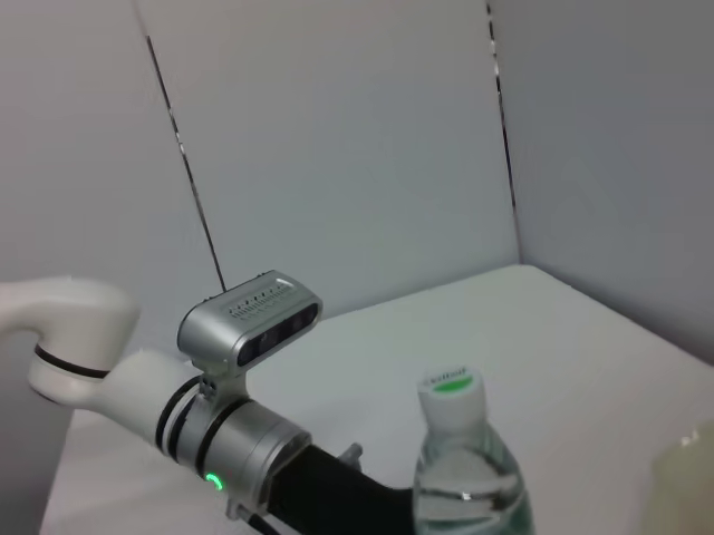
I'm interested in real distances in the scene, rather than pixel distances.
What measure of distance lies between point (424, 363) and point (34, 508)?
54.3 centimetres

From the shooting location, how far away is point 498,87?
2.787 feet

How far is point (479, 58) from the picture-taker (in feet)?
2.741

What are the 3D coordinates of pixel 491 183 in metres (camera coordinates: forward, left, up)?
(0.885, -0.167, 0.113)

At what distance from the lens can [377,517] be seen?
1.179ft

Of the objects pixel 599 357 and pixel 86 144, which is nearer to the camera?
pixel 599 357

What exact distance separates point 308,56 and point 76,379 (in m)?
0.466

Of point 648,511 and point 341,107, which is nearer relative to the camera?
point 648,511

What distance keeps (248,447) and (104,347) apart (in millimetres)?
147

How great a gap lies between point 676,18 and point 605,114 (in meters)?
0.129

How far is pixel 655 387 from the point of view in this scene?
1.927ft

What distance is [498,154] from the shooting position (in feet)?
2.876

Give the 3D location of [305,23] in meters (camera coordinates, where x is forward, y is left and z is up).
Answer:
(0.768, 0.067, 0.278)

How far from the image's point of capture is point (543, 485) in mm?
504

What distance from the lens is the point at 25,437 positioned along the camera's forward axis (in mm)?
830

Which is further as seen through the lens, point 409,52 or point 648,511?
point 409,52

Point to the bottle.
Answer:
(463, 469)

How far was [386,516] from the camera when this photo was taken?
14.12 inches
